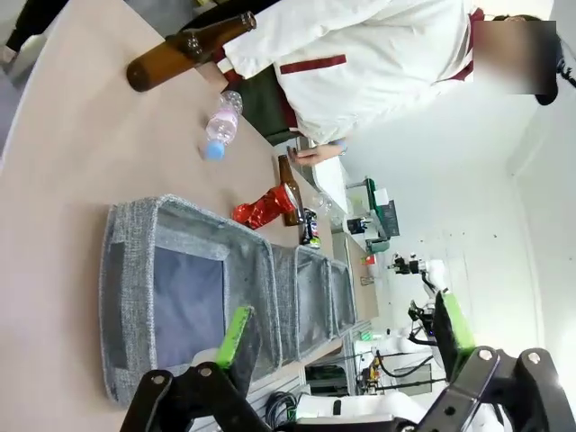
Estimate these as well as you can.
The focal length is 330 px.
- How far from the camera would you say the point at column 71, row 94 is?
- Approximately 0.298 m.
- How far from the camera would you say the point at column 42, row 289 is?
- Approximately 0.240 m.
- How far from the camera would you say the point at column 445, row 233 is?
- Approximately 3.367 m.
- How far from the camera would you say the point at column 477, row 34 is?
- Approximately 0.608 m.
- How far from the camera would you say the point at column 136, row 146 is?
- Approximately 0.399 m.
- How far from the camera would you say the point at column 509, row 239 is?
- Approximately 3.026 m.
